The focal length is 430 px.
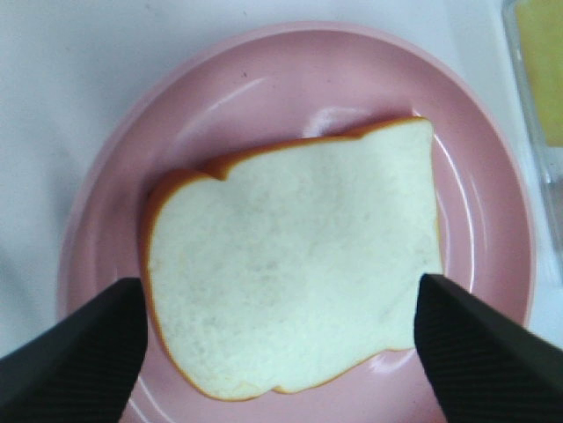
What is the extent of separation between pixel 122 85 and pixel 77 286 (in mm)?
76

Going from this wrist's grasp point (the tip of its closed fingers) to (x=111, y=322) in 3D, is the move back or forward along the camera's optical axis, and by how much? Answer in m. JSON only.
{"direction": "back", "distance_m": 0.024}

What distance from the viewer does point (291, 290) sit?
0.171m

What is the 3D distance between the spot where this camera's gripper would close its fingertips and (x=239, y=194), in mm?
54

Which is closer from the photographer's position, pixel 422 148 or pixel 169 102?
pixel 169 102

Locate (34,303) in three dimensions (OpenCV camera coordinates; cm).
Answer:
(-9.2, 4.2, 16.4)

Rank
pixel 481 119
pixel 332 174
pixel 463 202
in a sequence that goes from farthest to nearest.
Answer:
pixel 463 202 → pixel 481 119 → pixel 332 174

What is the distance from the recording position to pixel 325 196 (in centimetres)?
17.0

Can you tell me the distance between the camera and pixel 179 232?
15.7 centimetres

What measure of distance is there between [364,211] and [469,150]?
6.7 cm

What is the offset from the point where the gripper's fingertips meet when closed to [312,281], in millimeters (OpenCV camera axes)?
(13, 4, 52)

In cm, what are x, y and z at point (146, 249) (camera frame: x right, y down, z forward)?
(-4.8, 2.1, 15.8)

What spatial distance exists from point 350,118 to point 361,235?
0.055 meters

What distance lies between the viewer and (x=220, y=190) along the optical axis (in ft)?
0.529

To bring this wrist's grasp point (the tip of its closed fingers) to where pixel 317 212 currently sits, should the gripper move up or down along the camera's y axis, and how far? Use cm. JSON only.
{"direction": "up", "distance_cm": 2.4}

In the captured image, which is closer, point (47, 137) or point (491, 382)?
point (491, 382)

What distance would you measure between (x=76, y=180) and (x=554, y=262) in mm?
267

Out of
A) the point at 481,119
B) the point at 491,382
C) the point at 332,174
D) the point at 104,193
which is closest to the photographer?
the point at 491,382

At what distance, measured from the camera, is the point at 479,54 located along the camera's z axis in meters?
0.233

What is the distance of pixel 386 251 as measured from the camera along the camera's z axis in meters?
0.184

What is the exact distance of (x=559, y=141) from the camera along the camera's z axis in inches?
9.35

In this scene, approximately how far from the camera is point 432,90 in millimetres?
191

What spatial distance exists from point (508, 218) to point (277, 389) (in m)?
0.134

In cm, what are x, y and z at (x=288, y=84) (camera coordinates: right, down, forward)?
(0.4, -4.5, 18.2)

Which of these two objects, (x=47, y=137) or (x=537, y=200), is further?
(x=537, y=200)

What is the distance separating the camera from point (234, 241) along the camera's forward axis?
163mm

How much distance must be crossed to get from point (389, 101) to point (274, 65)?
58 mm
